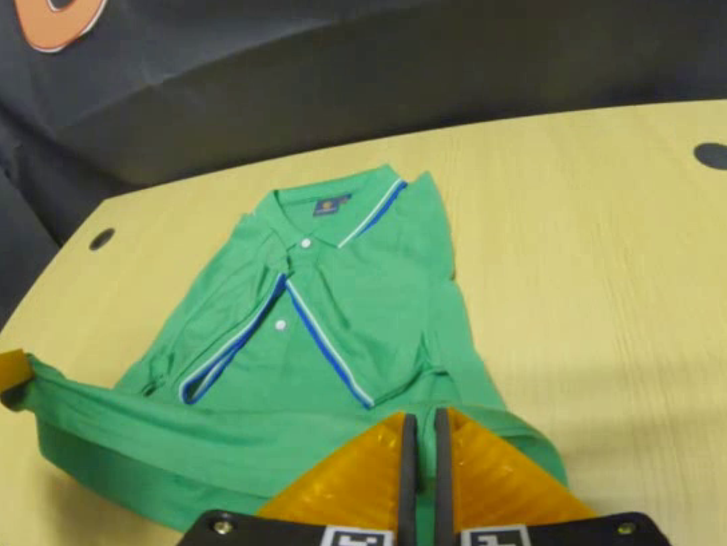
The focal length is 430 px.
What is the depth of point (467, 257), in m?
0.345
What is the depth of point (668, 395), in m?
0.210
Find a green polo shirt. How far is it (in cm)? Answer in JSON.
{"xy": [316, 337], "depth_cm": 30.3}
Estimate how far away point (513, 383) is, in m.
0.248
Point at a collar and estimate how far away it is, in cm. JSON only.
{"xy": [369, 186], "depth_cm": 44.0}
